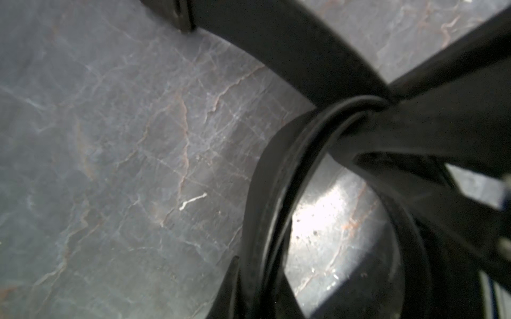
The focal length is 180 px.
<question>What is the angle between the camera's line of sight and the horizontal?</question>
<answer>82 deg</answer>
